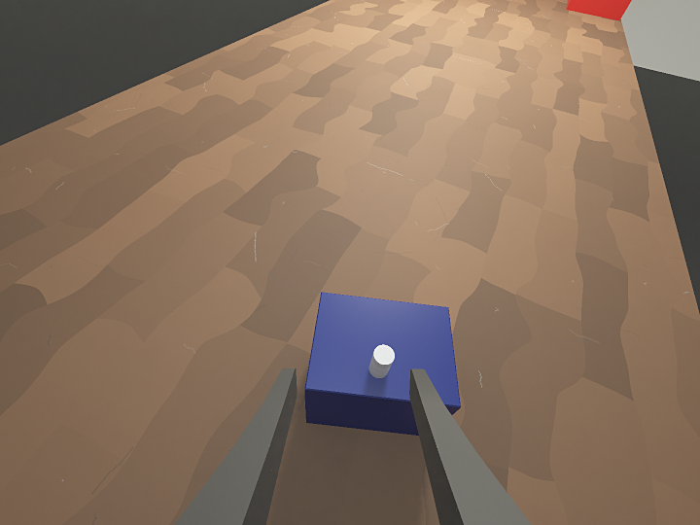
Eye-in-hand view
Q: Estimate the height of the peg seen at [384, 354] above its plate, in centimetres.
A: Approx. 1.4 centimeters
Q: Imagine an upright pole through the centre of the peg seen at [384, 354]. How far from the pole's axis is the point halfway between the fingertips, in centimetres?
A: Approx. 2.4 centimeters
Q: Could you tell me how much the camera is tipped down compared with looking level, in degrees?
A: Approx. 50°
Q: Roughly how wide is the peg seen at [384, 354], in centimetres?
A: Approx. 0.8 centimeters
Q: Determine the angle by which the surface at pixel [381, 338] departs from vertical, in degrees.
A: Approx. 90°
